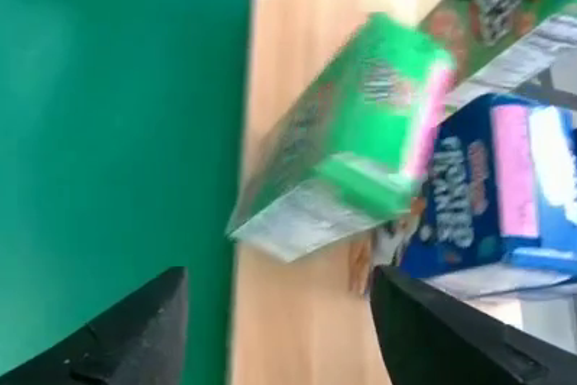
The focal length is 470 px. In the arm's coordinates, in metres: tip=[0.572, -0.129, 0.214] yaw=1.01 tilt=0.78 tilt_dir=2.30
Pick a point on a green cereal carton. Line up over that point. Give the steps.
Green cereal carton: at (333, 184)
Going straight down, the gripper lands at: (177, 359)
Offset right in the picture ≈ 0.029 m
Offset up in the picture ≈ 0.046 m
Picture right, in the arm's axes = (cos(yaw), sin(yaw)) = (cos(1.01), sin(1.01)) = (0.532, 0.847)
Picture up, in the arm's axes = (-sin(yaw), cos(yaw)) = (-0.847, 0.532)
Move = offset right × picture right + offset up × picture up = 0.029 × (0.532, 0.847) + 0.046 × (-0.847, 0.532) = (-0.024, 0.049) m
New position = tip + move = (0.572, -0.129) + (-0.024, 0.049) = (0.548, -0.080) m
Distance to move = √((-0.024)² + 0.049²) = 0.055 m
Already lined up (within 0.02 m)? 0.055 ≥ 0.02, so no
